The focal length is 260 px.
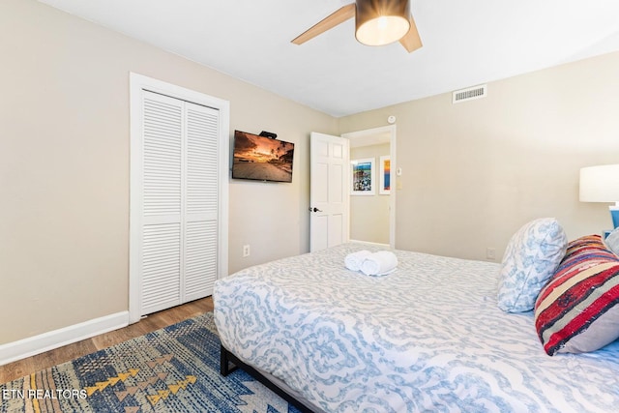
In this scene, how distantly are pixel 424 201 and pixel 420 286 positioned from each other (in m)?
2.38

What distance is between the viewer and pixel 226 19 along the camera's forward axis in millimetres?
2008

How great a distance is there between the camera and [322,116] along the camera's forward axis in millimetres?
4156

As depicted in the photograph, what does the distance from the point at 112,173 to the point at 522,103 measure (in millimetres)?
4087

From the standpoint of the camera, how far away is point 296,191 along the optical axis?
12.3 ft

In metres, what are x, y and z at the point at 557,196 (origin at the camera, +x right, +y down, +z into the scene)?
(2.54, -0.10, 2.67)

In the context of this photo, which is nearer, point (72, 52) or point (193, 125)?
point (72, 52)

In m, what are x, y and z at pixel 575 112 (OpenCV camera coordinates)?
(2.61, -0.92, 2.56)

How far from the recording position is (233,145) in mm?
2936

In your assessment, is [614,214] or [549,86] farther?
[549,86]

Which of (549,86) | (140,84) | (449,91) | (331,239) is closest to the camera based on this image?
(140,84)

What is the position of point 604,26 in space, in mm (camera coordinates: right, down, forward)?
(2306, -1408, 2043)

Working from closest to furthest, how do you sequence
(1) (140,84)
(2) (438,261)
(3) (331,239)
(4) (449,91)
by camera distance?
(2) (438,261)
(1) (140,84)
(4) (449,91)
(3) (331,239)

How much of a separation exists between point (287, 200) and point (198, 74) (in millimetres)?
1794

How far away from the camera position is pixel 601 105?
245 cm

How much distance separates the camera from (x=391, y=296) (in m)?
1.25

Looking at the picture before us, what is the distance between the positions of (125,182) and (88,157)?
0.98ft

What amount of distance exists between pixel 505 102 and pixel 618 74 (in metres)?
0.83

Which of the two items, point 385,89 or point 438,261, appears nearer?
point 438,261

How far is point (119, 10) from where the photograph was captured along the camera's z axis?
1917 mm

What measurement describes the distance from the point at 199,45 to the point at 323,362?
2.68m

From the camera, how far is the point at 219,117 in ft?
9.39

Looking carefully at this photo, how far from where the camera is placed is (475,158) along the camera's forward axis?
10.3ft
